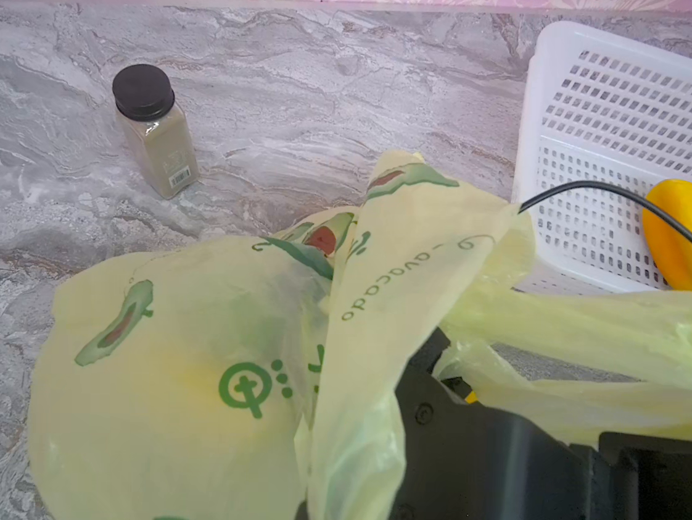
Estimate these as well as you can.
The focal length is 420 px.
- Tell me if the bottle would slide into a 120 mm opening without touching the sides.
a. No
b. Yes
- b. Yes
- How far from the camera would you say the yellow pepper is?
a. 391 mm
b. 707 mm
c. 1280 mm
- a. 391 mm
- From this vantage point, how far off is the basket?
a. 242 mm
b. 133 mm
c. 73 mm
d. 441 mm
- d. 441 mm
